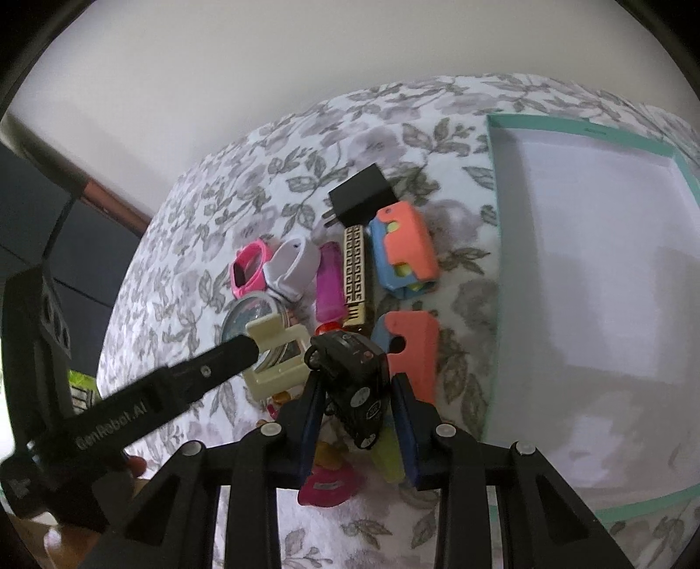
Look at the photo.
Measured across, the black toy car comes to 2.8 cm.
